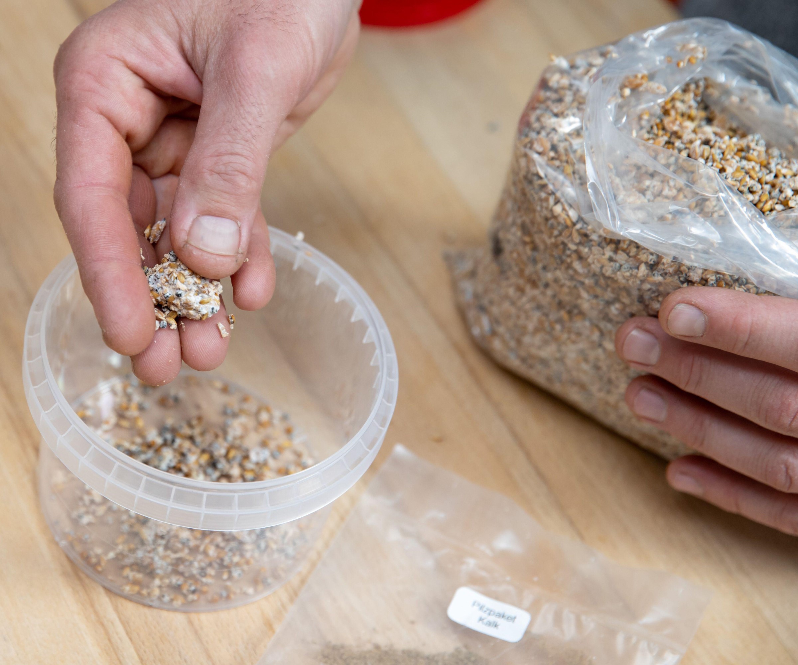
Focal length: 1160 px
> Quick question, how long is the white label at (487, 615)?
It measures roughly 28 millimeters.
> How far from the camera would you say the white label at (487, 615) is?
About 395 millimeters.
